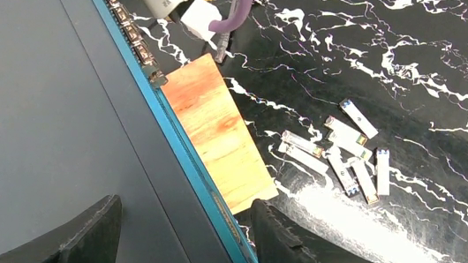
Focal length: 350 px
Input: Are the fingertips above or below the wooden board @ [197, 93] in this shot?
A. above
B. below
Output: B. below
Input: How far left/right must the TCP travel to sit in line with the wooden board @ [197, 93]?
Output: Right by 0.7 centimeters.
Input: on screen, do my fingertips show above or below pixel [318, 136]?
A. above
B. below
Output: B. below
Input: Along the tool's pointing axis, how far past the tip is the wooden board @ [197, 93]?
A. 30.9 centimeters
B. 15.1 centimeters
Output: A. 30.9 centimeters
